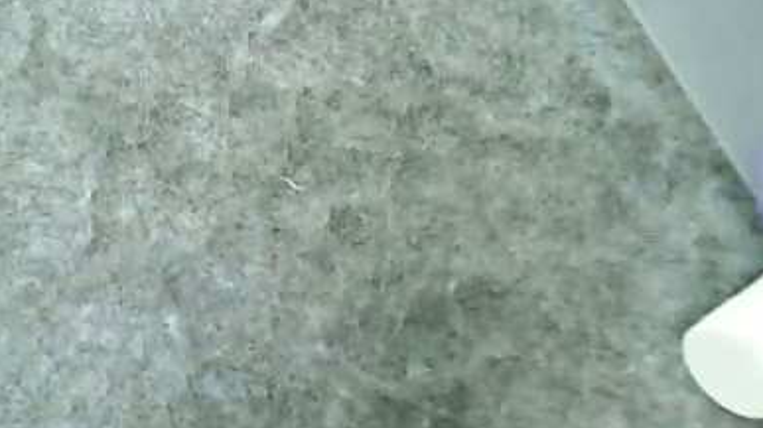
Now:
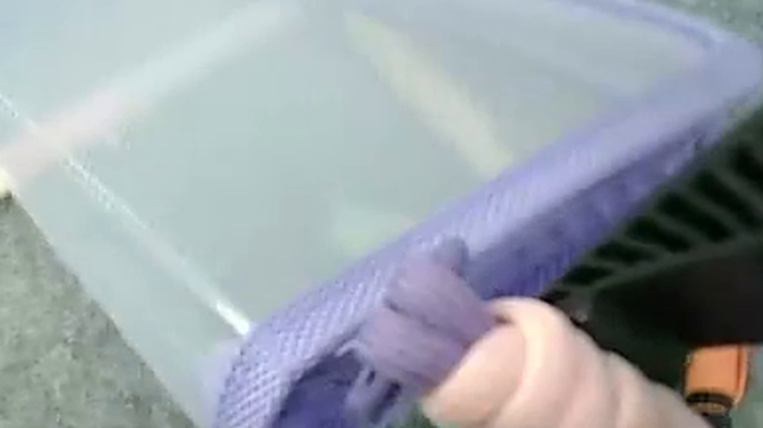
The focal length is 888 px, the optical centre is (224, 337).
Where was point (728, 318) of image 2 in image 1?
out of view
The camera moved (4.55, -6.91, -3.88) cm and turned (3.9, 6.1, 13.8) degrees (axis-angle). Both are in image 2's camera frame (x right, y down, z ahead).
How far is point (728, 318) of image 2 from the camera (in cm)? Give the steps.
In image 1: out of view, so can't triangulate
Depth by eye ~ 11.7 cm
